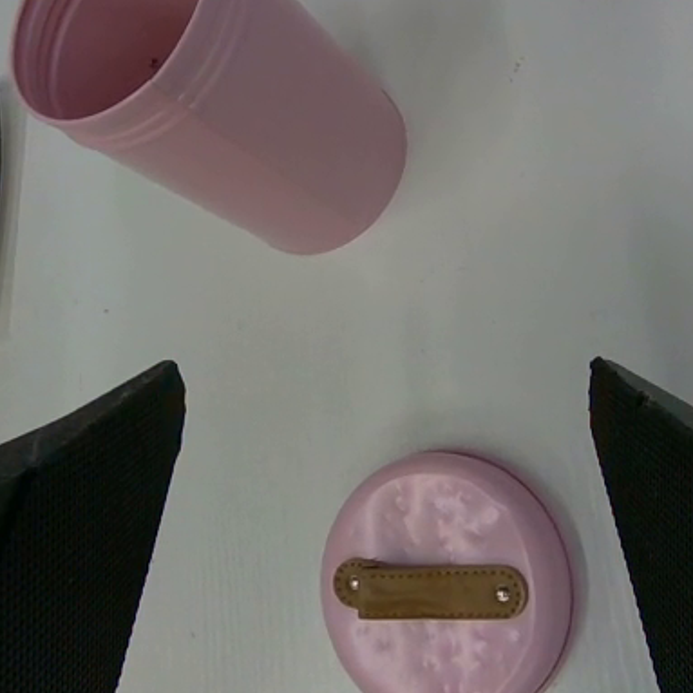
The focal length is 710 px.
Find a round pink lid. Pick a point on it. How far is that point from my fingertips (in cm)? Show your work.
Where the fingertips would meet: pixel (382, 377), depth ≈ 14.9 cm
Round pink lid: pixel (436, 507), depth ≈ 28.9 cm
Forward = object depth - fingertip depth = 28.9 - 14.9 = 14.0 cm
Right of the fingertips ≈ 2.1 cm
Down from the fingertips ≈ 7.3 cm
Distance = √(forward² + right² + down²) = √(14.0² + 2.1² + 7.3²) = 15.9 cm
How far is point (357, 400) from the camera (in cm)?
34.4
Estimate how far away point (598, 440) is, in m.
0.145
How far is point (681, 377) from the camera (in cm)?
28.4
